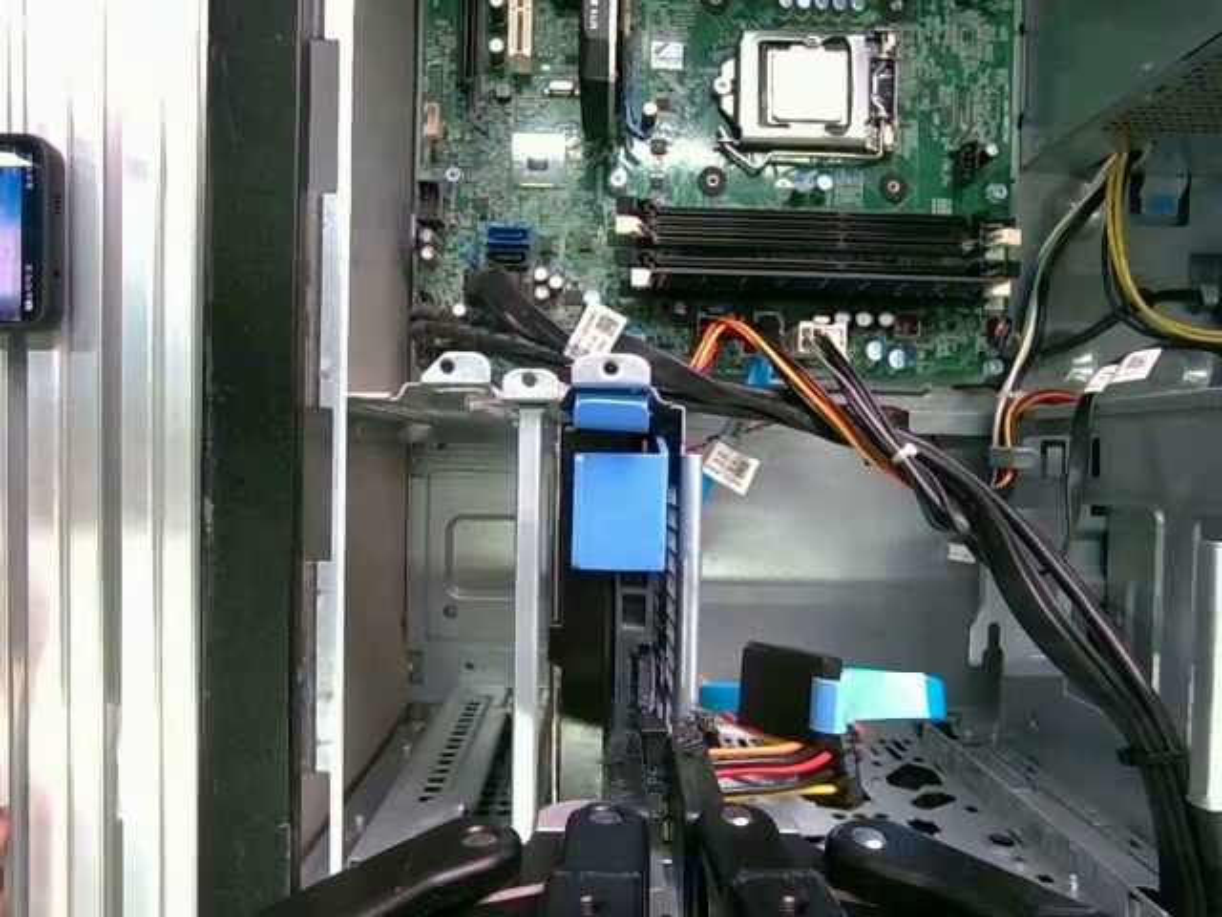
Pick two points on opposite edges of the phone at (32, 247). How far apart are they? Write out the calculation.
Actual span: about 7.8 cm
Endpoints: (32, 136), (32, 327)
Span in the image = 327 - 136 = 191 px
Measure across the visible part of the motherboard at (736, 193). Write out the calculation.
Actual span: about 24.1 cm
Endpoints: (419, 193), (1009, 193)
Span in the image = 1009 - 419 = 590 px
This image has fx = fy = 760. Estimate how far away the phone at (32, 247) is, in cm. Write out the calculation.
Distance = focal length * actual span / span in the image = 760 * 7.8 / 191 = 31.0 cm
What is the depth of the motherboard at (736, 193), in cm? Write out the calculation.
Distance = focal length * actual span / span in the image = 760 * 24.1 / 590 = 31.0 cm
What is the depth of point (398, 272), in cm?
28.1
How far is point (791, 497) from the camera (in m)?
0.328
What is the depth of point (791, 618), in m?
0.328
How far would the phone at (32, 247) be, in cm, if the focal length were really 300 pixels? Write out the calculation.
Distance = focal length * actual span / span in the image = 300 * 7.8 / 191 = 12.3 cm
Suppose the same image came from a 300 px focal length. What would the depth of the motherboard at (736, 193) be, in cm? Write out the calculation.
Distance = focal length * actual span / span in the image = 300 * 24.1 / 590 = 12.3 cm
